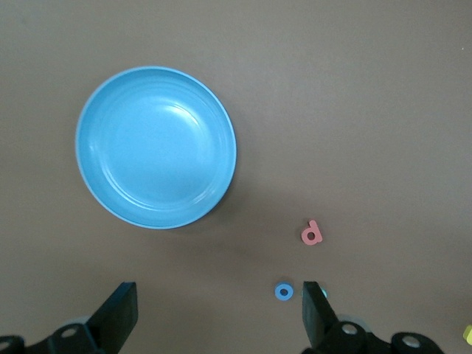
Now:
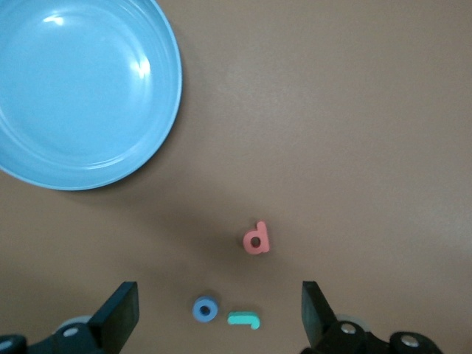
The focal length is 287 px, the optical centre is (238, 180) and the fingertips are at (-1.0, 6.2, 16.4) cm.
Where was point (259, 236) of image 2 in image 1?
[313, 231]
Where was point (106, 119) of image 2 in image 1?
[185, 172]
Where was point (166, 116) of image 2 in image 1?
[227, 159]
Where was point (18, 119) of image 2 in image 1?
[126, 184]
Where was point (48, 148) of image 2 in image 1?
[151, 200]
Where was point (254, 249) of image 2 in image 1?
[311, 241]
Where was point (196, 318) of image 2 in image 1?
[279, 298]
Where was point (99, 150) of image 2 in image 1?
[186, 194]
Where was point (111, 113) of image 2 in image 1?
[188, 168]
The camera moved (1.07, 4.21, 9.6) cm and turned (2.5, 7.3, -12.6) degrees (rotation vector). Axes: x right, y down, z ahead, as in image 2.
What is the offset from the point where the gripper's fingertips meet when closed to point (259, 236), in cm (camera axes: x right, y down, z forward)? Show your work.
Same point in image 1: (313, 231)
Lens distortion: small
Without the rotation = (313, 231) rotated by (-2.5, -7.3, 12.6) degrees = (262, 254)
Disparity in y = 254 - 236 = 18 px
Pixels from centre = 254 - 180 = 74 px
Depth = (focal length × move down - pixels from centre × move ahead) / disparity = (287 × 4.21 - 74 × 9.6) / 18 = (1208.27 - 710.4) / 18 = 497.87 / 18 = 27.7 cm
Right of the camera = (x - centre x) × depth / focal length = (259 - 238) × 27.7 / 287 = 2.0 cm
Down from the camera = (y - centre y) × depth / focal length = (236 - 180) × 27.7 / 287 = 5.4 cm
Offset = (right, down, depth) - fingertips = (2.0, 5.4, 27.7) - (-1.0, 6.2, 16.4) = (3.0, -0.8, 11.3) cm
Between the fingers? no
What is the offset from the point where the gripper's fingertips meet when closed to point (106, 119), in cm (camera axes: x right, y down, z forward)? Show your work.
Same point in image 1: (185, 172)
Lens distortion: small
Without the rotation = (185, 172) rotated by (-2.5, -7.3, 12.6) degrees = (148, 169)
Disparity in y = 169 - 119 = 50 px
Pixels from centre = 169 - 180 = -11 px
Depth = (focal length × move down - pixels from centre × move ahead) / disparity = (287 × 4.21 - (-11) × 9.6) / 50 = (1208.27 - (-105.6)) / 50 = 1313.87 / 50 = 26.3 cm
Right of the camera = (x - centre x) × depth / focal length = (106 - 238) × 26.3 / 287 = -12.1 cm
Down from the camera = (y - centre y) × depth / focal length = (119 - 180) × 26.3 / 287 = -5.6 cm
Offset = (right, down, depth) - fingertips = (-12.1, -5.6, 26.3) - (-1.0, 6.2, 16.4) = (-11.1, -11.8, 9.9) cm
Between the fingers? no
